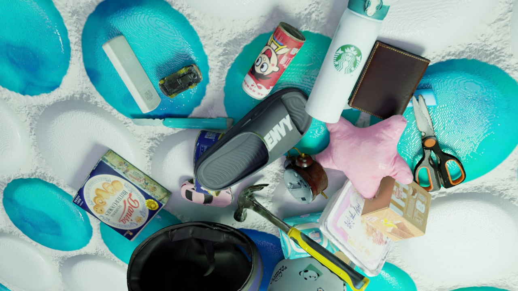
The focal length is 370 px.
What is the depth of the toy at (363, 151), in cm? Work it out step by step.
Edges: (315, 160), (405, 160)
Real size ≈ 16.7 cm
Apparent size = 405 - 315 = 90 px
Distance from the camera = focal length × real size / apparent size = 370 × 16.7 / 90 = 68.7 cm
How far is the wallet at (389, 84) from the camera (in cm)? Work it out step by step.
Edges: (403, 49), (372, 115)
Real size ≈ 12.6 cm
Apparent size = √((403 - 372)² + (115 - 49)²) = 73 px
Distance from the camera = focal length × real size / apparent size = 370 × 12.6 / 73 = 63.9 cm
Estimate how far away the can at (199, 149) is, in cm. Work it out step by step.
Edges: (209, 131), (205, 194)
Real size ≈ 13.3 cm
Apparent size = √((209 - 205)² + (194 - 131)²) = 63 px
Distance from the camera = focal length × real size / apparent size = 370 × 13.3 / 63 = 78.1 cm
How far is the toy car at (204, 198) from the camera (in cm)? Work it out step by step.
Edges: (180, 187), (232, 200)
Real size ≈ 12.2 cm
Apparent size = √((232 - 180)² + (200 - 187)²) = 54 px
Distance from the camera = focal length × real size / apparent size = 370 × 12.2 / 54 = 83.6 cm
